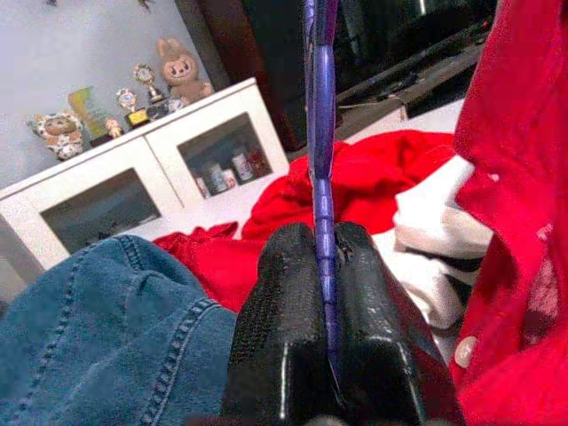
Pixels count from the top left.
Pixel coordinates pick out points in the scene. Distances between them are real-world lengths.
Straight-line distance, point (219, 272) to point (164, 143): 700 mm.
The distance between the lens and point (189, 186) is 1004 mm.
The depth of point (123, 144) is 903 mm.
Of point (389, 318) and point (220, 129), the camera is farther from point (220, 129).
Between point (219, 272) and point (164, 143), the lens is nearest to point (219, 272).
